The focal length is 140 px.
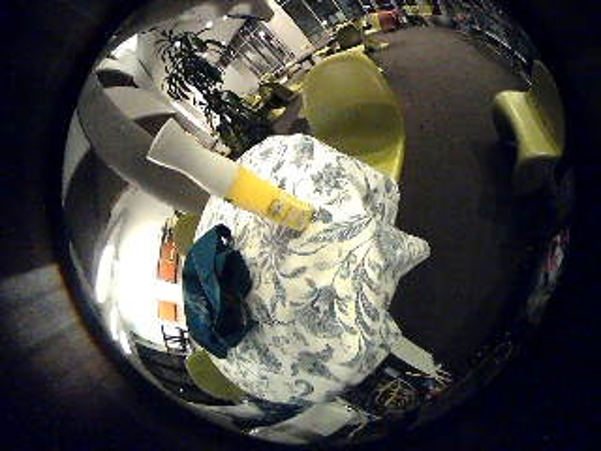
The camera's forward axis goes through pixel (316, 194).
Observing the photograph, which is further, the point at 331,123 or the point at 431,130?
the point at 431,130

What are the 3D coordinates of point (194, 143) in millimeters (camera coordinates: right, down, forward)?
(-133, -46, 115)

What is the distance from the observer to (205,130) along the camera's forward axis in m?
3.41

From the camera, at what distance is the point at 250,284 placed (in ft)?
0.84

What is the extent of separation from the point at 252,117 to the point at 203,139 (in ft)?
10.89

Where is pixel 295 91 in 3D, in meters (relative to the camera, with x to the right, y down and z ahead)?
(-0.341, -1.395, 1.797)

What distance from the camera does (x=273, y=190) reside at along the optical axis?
0.18 metres

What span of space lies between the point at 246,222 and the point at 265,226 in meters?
0.09

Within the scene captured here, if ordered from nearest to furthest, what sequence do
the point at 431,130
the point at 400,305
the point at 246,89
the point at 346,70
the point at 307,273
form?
the point at 307,273, the point at 346,70, the point at 400,305, the point at 431,130, the point at 246,89

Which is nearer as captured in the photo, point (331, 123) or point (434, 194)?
point (331, 123)

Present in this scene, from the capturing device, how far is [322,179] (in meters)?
0.28

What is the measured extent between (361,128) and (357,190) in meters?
0.53

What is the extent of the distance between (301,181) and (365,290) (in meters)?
0.24

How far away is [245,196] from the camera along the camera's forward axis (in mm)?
159

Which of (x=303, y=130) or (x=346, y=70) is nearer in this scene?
(x=346, y=70)

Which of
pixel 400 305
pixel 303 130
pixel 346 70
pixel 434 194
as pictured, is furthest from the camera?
pixel 303 130

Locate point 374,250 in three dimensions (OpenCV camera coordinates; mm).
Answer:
(76, 87, 178)

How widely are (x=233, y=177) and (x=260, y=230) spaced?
0.679ft

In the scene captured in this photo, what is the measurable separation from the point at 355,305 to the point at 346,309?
0.049 feet

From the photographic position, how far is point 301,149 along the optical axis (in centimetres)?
36.7

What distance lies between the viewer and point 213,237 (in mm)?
280

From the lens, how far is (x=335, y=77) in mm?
523

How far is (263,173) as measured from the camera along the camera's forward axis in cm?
42.2
